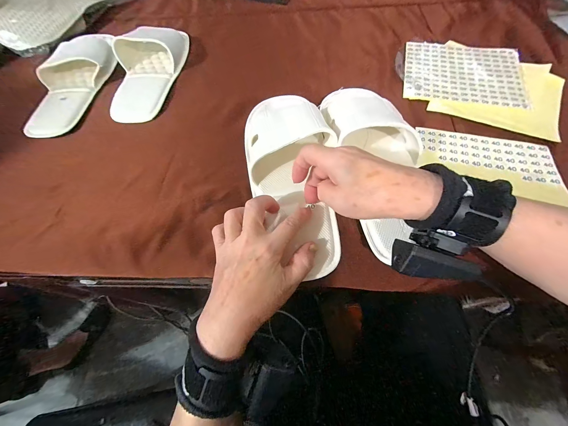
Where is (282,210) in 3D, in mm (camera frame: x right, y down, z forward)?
(-1, -3, 291)

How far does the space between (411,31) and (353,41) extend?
0.12 meters

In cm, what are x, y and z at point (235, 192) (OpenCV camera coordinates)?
(-6.7, -2.9, 32.9)

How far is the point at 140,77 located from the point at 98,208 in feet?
0.88

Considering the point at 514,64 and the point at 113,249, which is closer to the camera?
the point at 113,249

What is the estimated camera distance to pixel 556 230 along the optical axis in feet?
0.56

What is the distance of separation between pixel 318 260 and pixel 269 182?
120 mm

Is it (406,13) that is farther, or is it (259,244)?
(406,13)

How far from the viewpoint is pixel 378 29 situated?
492 millimetres

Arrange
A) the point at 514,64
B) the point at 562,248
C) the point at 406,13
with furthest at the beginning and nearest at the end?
the point at 406,13, the point at 514,64, the point at 562,248

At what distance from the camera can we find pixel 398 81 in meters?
0.40

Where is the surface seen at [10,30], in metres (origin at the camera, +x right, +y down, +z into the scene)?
(-0.534, -0.358, 0.468)

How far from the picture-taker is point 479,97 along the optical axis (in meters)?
0.37

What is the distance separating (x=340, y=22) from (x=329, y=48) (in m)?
0.10

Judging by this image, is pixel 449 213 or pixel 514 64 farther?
pixel 514 64

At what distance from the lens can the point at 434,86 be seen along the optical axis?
38.8 cm

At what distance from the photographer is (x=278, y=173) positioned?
320 mm

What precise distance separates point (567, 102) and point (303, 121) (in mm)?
401

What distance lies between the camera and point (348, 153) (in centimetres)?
21.2

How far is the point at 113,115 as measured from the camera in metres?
0.40

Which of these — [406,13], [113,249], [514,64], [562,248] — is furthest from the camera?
[406,13]

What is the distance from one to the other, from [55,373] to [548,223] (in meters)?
1.39

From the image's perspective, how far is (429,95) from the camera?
1.250 ft
